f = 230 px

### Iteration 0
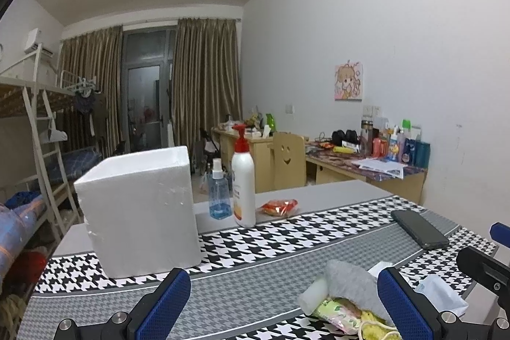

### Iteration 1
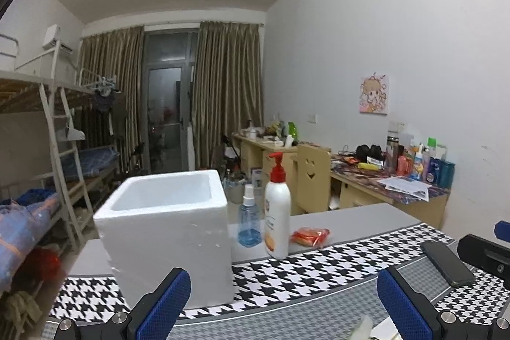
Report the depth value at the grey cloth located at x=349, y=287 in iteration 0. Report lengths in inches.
9.2
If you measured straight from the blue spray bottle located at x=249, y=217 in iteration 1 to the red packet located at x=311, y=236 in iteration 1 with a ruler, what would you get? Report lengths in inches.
5.3
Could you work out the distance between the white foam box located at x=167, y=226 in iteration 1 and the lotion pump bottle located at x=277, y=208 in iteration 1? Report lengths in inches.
7.7
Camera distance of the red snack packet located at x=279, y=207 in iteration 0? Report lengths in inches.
19.3
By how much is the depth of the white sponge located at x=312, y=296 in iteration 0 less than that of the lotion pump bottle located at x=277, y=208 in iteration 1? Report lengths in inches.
6.4
